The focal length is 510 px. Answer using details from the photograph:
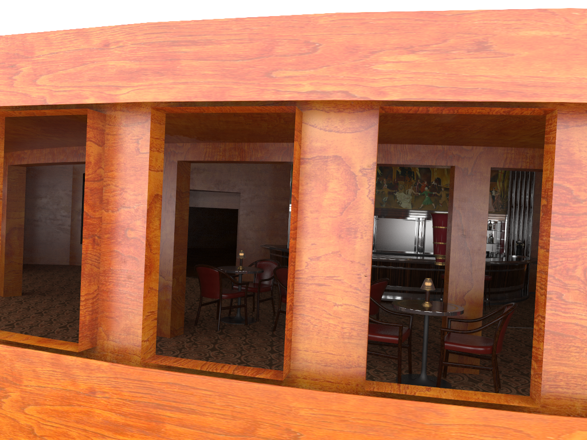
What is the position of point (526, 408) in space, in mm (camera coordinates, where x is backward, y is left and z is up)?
(-2611, -1197, -934)

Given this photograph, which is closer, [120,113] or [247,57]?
[247,57]

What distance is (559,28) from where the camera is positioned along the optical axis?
2.35m

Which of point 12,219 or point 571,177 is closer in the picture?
point 571,177

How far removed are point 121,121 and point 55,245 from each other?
10630mm

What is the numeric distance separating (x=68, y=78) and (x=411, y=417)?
2650 mm

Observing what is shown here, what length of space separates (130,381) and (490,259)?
11013 mm

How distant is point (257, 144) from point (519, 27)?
3.41 metres

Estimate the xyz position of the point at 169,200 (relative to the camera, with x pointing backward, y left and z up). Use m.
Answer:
(-5.88, 1.43, 0.30)

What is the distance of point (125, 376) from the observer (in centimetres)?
284

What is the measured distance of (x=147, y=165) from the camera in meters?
3.04

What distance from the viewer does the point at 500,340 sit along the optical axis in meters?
4.32

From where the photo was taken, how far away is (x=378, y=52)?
2494 millimetres

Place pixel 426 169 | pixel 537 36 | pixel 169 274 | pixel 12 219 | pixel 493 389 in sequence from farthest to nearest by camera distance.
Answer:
pixel 426 169
pixel 12 219
pixel 169 274
pixel 493 389
pixel 537 36

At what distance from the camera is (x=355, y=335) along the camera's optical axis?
275 cm

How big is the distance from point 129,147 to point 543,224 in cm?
235

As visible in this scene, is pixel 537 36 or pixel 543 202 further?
pixel 543 202

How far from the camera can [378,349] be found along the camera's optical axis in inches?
228

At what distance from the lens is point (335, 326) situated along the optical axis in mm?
2770

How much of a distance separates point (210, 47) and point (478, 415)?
7.54 feet

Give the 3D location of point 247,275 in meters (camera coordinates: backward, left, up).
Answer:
(-14.16, 1.29, -1.34)

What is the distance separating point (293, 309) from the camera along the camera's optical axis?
2.82 metres

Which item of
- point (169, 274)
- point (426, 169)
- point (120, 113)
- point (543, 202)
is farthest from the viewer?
point (426, 169)
